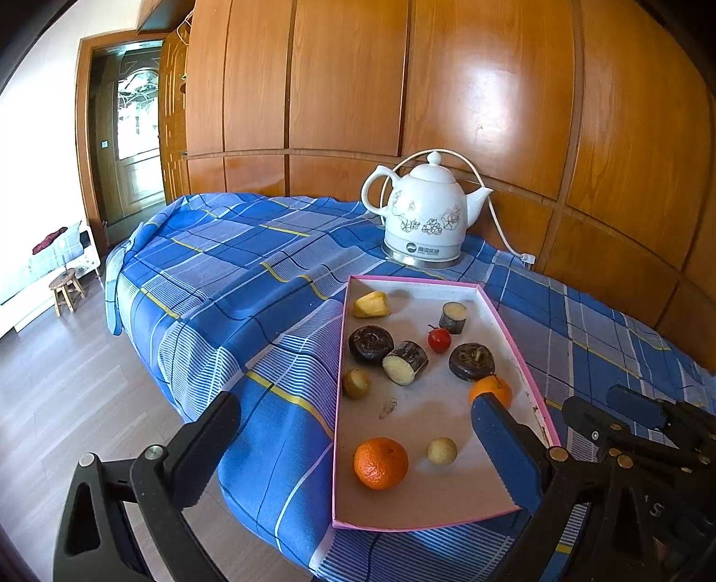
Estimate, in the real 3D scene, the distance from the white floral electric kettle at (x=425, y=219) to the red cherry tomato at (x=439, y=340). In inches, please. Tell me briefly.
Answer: About 8.8 inches, straight-line.
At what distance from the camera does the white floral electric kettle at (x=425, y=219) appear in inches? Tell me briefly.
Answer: Close to 16.9 inches.
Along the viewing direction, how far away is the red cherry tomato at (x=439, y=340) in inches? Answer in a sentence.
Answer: It's about 11.2 inches away.
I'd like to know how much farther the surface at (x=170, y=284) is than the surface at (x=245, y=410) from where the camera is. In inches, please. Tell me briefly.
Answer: By about 6.6 inches.
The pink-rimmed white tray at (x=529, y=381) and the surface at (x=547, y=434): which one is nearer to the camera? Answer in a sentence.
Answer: The surface at (x=547, y=434) is in front.
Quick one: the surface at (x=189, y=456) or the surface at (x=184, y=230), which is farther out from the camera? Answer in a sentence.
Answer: The farther one is the surface at (x=184, y=230).
